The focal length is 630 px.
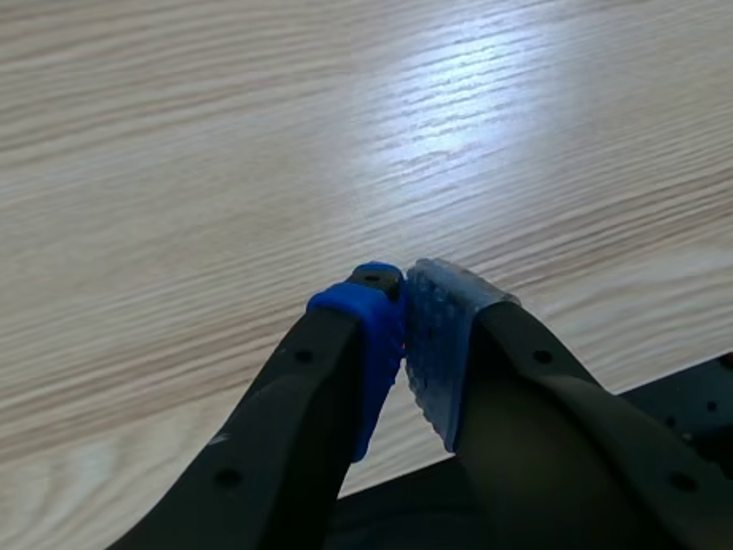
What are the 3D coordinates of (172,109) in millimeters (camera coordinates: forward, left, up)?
(197, 61, 53)

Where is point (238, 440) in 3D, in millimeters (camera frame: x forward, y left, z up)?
(82, 17, -22)

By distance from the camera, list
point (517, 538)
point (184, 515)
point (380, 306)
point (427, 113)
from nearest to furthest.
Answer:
point (184, 515) < point (517, 538) < point (380, 306) < point (427, 113)

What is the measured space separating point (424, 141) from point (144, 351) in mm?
106

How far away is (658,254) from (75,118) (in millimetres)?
186

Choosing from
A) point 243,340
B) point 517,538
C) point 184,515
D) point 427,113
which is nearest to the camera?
point 184,515

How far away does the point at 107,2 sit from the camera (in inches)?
8.14

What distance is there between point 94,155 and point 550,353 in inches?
5.96

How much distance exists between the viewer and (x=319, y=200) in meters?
0.19

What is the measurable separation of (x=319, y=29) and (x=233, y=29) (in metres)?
0.03

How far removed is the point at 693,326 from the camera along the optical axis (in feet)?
0.62

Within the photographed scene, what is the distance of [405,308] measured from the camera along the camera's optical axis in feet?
0.46

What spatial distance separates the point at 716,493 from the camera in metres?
0.07

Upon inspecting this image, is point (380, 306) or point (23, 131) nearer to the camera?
point (380, 306)

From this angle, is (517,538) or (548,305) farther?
(548,305)

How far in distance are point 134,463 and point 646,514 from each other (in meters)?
0.13

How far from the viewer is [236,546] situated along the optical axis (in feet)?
0.22

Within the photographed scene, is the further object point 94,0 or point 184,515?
point 94,0

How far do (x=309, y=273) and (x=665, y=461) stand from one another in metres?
0.12

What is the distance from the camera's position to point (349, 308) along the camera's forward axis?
0.387 feet

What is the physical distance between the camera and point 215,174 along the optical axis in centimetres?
19.1

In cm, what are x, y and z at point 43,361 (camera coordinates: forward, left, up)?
(17.2, 8.9, -2.4)

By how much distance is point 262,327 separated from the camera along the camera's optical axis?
0.18 metres
